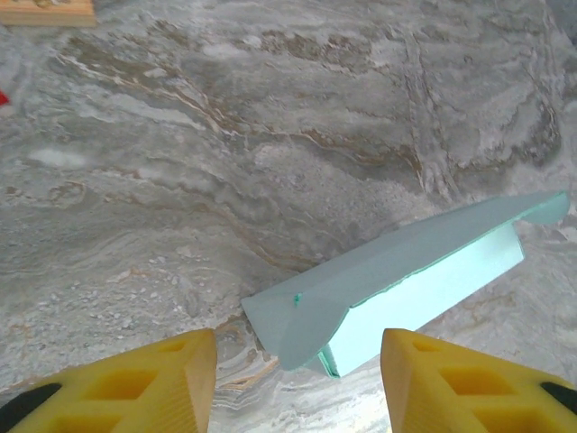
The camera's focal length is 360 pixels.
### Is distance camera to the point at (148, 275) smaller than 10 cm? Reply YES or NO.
NO.

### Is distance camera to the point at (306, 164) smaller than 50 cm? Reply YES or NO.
YES.

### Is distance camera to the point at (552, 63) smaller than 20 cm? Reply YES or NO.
NO.

